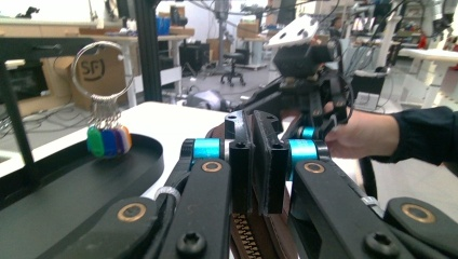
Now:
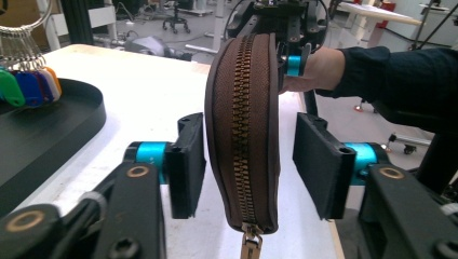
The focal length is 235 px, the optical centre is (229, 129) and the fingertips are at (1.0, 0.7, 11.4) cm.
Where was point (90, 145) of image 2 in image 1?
[148, 192]
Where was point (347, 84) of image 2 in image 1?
[406, 150]
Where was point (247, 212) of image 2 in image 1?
out of view
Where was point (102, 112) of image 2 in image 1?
[161, 163]
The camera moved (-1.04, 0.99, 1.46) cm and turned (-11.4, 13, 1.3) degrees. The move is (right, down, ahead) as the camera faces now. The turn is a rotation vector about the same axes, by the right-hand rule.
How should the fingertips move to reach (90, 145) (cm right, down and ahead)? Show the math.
Match in image 1: (148, 192)
Lens distortion: small
Without the rotation = (148, 192) rotated by (11.4, -13, -1.3) degrees = (87, 150)
Disparity in y = 150 - 145 = 5 px, too small to triangulate
Estimated depth ≈ 28.0 cm
Right of the camera = (x - centre x) * depth / focal length = (90 - 229) * 28.0 / 235 = -16.6 cm
Down from the camera = (y - centre y) * depth / focal length = (145 - 129) * 28.0 / 235 = 1.9 cm
Offset = (right, down, depth) - fingertips = (-16.6, 1.9, 28.0) - (1.0, 0.7, 11.4) = (-17.6, 1.2, 16.6) cm
Is that point where the fingertips would close? no
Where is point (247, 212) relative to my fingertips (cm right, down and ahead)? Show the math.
Match in image 1: out of view, so can't triangulate
Estimated depth ≈ 10.1 cm
Right of the camera = (x - centre x) * depth / focal length = (247 - 229) * 10.1 / 235 = 0.8 cm
Down from the camera = (y - centre y) * depth / focal length = (212 - 129) * 10.1 / 235 = 3.6 cm
Offset = (right, down, depth) - fingertips = (0.8, 3.6, 10.1) - (1.0, 0.7, 11.4) = (-0.2, 2.9, -1.3) cm
Is that point where the fingertips would close? no
